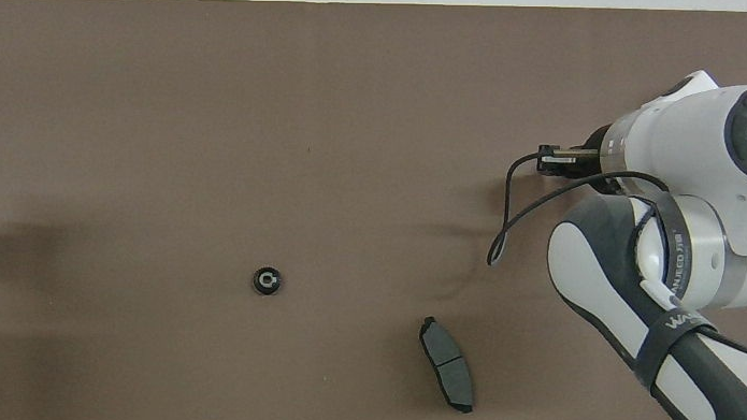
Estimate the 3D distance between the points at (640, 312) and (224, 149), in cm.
53.7
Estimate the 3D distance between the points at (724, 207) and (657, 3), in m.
0.488
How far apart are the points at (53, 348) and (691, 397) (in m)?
0.666
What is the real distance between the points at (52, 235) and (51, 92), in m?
0.179
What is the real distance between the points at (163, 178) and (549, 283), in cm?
48.3
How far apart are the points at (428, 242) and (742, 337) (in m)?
0.392
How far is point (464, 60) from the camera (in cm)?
92.5
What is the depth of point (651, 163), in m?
0.627
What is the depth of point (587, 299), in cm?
58.7
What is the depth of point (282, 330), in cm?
87.6
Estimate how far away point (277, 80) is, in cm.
92.0
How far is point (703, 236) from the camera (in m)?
0.573
